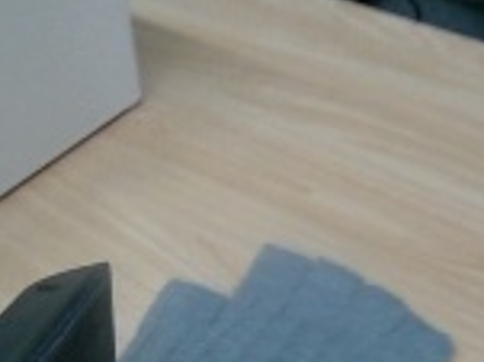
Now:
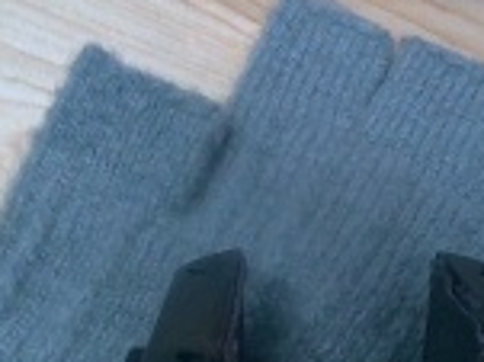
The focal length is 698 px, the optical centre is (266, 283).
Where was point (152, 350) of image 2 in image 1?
on the gripper
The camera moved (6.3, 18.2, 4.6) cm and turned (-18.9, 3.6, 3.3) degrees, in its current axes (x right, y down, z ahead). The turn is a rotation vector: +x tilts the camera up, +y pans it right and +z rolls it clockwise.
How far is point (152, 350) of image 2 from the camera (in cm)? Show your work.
Match in image 1: it moves with the camera, so can't triangulate
Depth by eye ≈ 7.5 cm
